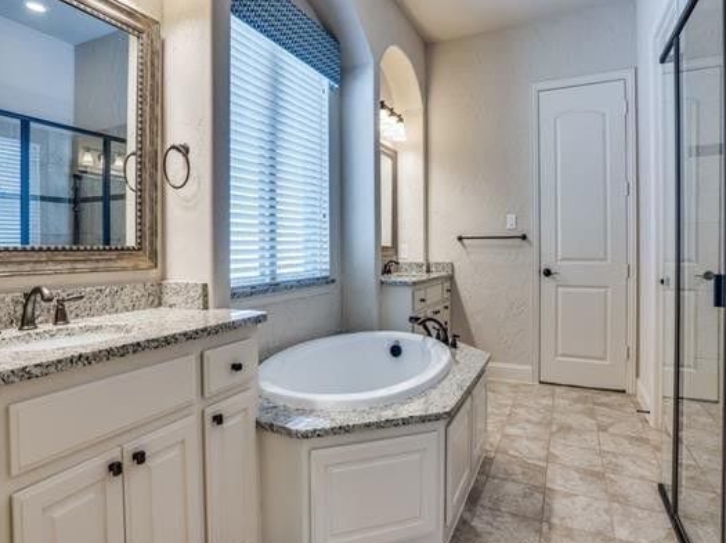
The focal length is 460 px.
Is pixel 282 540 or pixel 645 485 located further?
pixel 645 485

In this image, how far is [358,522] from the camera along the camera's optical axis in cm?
154

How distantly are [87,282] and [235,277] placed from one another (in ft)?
2.42

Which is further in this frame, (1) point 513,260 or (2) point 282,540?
(1) point 513,260

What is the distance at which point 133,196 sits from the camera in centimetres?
166

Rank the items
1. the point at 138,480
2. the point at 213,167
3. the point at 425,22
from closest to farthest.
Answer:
1. the point at 138,480
2. the point at 213,167
3. the point at 425,22

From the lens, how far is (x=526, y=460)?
2393 millimetres

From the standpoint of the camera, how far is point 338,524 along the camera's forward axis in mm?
1519

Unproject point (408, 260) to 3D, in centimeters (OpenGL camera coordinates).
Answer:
(39, 10, -390)

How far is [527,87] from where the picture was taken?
3610 millimetres

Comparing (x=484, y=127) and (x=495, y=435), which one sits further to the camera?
(x=484, y=127)

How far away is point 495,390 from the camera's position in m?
3.55

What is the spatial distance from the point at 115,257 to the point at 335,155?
173cm

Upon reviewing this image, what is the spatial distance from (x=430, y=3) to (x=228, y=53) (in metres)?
2.17

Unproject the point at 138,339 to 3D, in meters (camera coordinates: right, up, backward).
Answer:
(-0.55, -0.17, -1.10)

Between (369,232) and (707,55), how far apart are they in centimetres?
187

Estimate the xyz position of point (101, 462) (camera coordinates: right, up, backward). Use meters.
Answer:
(-0.59, -0.43, -1.01)

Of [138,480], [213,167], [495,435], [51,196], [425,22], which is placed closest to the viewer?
[138,480]

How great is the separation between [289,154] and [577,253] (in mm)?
2307

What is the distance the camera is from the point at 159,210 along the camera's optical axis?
1740 millimetres

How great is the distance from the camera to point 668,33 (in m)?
2.42

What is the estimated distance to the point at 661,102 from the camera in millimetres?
2407

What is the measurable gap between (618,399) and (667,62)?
89.8 inches
